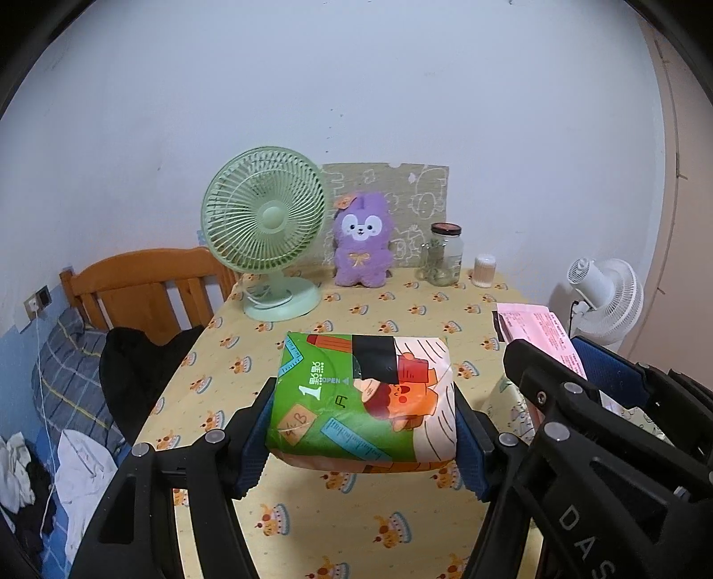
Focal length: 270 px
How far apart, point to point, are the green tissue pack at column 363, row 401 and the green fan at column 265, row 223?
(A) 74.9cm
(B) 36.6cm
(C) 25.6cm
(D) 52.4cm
B
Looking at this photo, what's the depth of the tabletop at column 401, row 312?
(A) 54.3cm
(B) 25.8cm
A
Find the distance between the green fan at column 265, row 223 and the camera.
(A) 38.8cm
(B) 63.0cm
A
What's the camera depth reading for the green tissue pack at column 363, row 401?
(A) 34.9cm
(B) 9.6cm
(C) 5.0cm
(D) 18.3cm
B
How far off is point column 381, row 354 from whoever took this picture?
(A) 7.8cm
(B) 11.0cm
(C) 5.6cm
B
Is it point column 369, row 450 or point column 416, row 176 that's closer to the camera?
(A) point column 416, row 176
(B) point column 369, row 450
B
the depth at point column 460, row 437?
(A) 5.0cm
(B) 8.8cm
B
